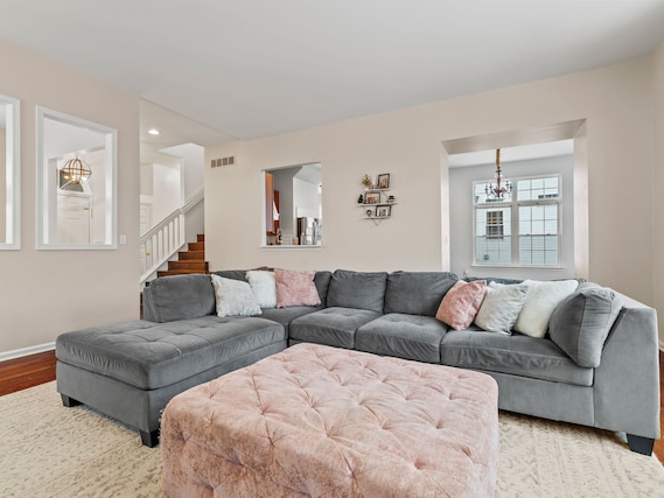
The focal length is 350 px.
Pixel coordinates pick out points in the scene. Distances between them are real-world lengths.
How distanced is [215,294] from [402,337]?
1690 mm

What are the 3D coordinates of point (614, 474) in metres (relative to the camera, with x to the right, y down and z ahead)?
(1.27, 1.01, 1.62)

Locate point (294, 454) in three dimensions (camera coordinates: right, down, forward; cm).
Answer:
(-12, 63, 107)

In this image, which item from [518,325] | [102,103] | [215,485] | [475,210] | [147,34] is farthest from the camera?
[475,210]

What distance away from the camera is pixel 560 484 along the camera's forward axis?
5.07ft

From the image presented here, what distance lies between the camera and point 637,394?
1.81 meters

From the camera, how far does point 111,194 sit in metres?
3.93

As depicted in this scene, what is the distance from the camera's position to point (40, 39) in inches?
122

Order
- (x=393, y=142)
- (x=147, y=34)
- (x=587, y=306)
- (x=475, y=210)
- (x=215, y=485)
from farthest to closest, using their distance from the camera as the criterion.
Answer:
(x=475, y=210) → (x=393, y=142) → (x=147, y=34) → (x=587, y=306) → (x=215, y=485)

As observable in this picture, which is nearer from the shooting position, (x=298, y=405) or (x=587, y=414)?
(x=298, y=405)

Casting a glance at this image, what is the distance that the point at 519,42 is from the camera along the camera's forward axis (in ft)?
10.8

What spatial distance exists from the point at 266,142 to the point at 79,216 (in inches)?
166

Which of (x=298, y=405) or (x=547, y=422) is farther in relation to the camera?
(x=547, y=422)

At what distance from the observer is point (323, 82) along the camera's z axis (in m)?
3.98

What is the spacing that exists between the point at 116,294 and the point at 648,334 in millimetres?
4682

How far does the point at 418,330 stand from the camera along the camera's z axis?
257 centimetres

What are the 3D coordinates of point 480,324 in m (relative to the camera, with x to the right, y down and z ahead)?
(1.06, 0.55, 2.55)

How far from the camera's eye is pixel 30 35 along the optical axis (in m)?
3.04

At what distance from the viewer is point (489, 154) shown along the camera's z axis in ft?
22.5

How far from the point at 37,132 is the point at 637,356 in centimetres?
495

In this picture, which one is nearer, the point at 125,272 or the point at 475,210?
the point at 125,272

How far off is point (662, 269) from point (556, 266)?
3.88 meters

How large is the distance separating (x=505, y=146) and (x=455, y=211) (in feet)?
10.4
